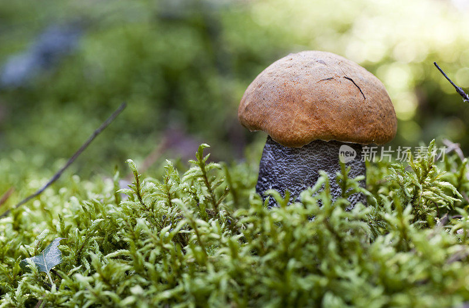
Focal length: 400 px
Operator: How much distance lies between the green leaf at (46, 257) and the speckled stem at (306, 168), point to point (centimeters)? Just the number.
Robot: 12.8
Operator: What gripper opening do I need for the mushroom at (315, 120) (centimeters)? Just the number.
Robot: 7.8
